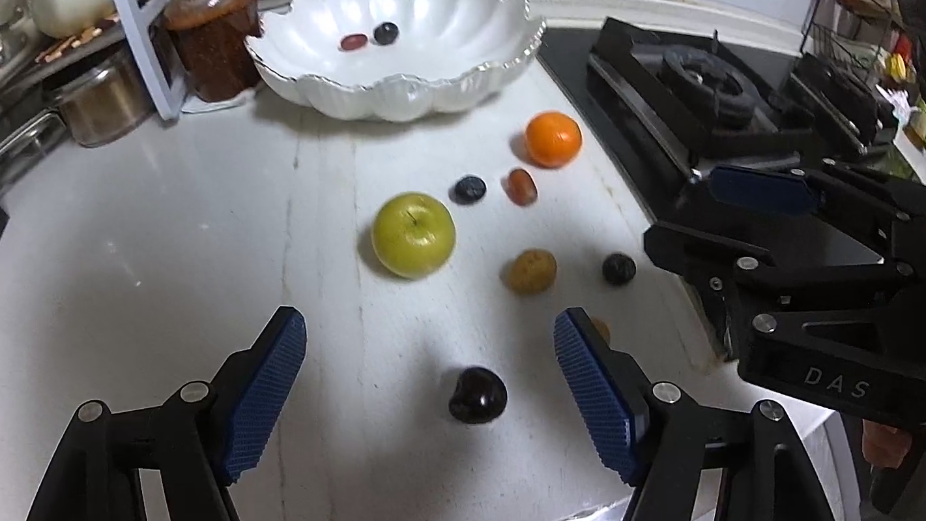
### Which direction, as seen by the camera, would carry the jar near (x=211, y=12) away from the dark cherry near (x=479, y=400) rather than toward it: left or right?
left

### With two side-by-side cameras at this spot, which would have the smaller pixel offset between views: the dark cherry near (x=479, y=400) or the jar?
the jar

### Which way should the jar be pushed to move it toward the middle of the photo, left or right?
right

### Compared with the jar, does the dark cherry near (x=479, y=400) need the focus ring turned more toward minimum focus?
yes

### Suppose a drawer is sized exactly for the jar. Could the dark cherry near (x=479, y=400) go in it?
yes

